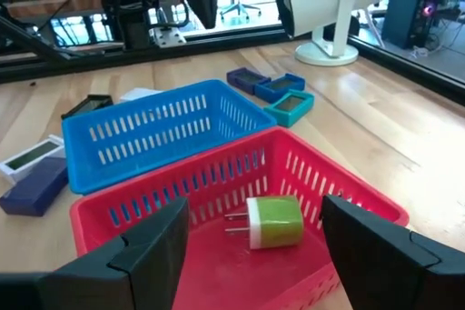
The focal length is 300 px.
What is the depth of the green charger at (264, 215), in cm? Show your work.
Real span ≈ 3.3 cm
Endpoints: (263, 197), (266, 247)
Apparent span = √((266 - 263)² + (247 - 197)²) = 50 px
Depth = focal length × real span / apparent span = 300 × 3.3 / 50 = 19.8 cm
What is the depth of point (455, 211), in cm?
22.8
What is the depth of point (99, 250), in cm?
6.7
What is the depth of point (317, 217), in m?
0.211
